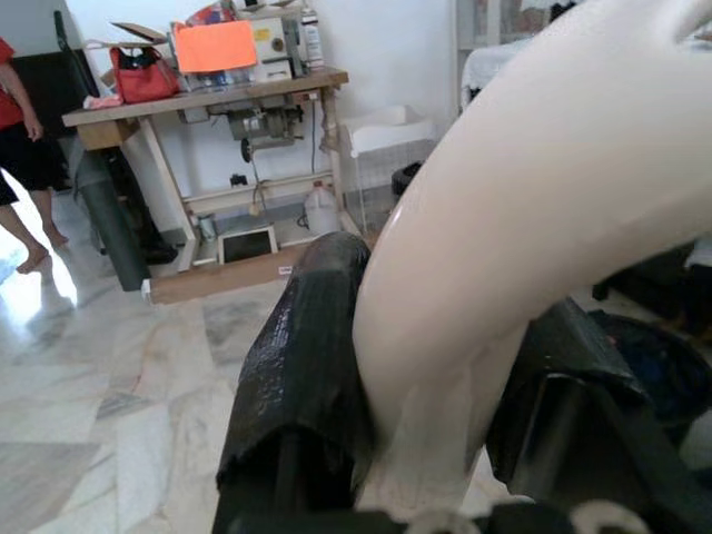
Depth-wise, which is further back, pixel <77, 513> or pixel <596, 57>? Pixel <77, 513>, I'd say.
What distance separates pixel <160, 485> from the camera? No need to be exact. 0.99 meters, roughly.
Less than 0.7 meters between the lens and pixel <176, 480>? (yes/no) no
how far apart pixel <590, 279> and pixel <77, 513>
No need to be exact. Somewhere around 1.21 meters.
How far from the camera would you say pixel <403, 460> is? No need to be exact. Its depth is about 0.07 meters.
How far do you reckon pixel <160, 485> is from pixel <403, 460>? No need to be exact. About 1.12 meters.
